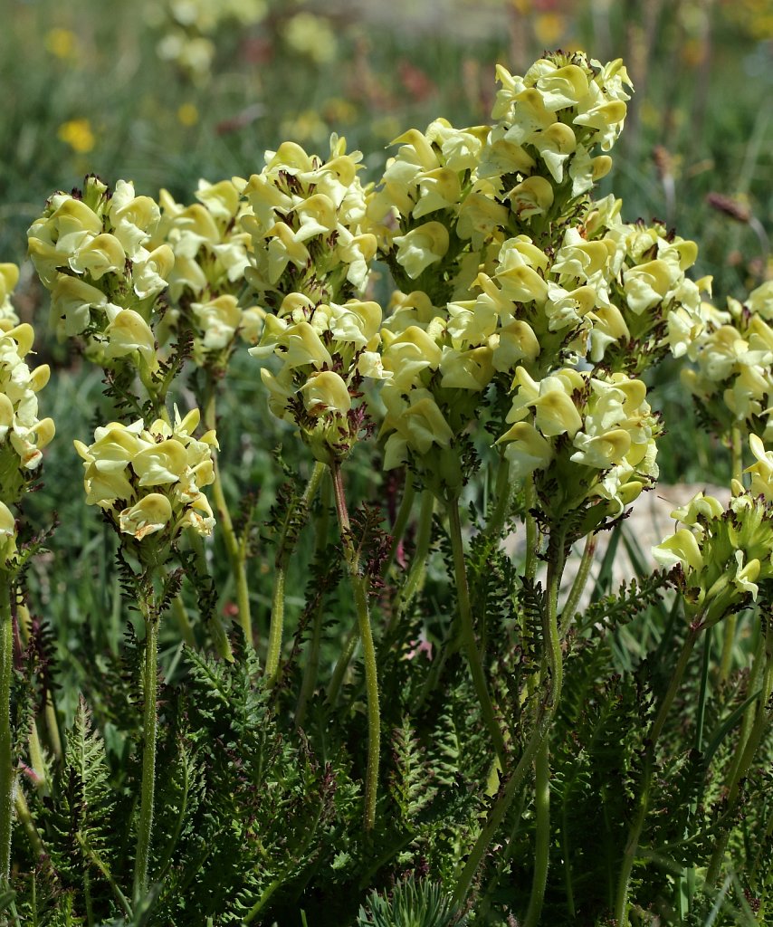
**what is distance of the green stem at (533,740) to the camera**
~38.8 centimetres

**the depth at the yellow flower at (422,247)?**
~43.2 centimetres

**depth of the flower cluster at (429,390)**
~40.6 centimetres

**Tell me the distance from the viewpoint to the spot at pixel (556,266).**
~39.4 centimetres

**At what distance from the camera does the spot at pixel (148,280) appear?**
~43.7 centimetres

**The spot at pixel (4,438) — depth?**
~39.1 centimetres

